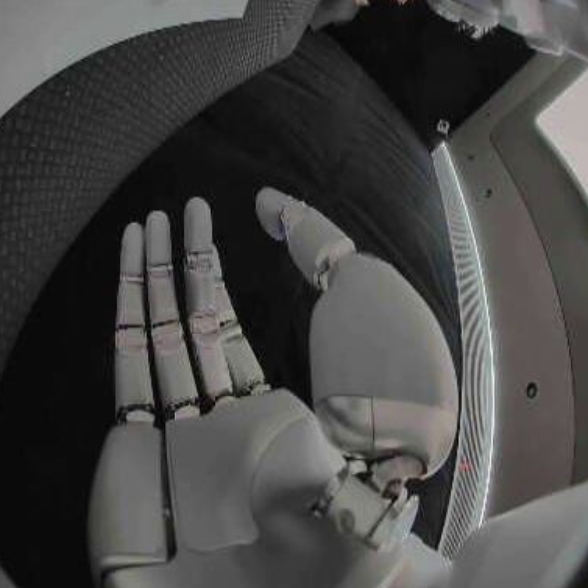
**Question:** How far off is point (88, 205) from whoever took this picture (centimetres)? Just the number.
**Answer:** 14.5

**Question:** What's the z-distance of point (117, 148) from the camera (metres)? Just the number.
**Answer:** 0.148

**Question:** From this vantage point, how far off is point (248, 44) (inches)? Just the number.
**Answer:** 10.2

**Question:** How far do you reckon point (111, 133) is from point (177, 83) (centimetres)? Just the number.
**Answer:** 10.1

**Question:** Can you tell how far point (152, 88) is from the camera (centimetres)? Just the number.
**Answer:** 14.3

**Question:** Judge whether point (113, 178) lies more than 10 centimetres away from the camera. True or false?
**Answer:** True.

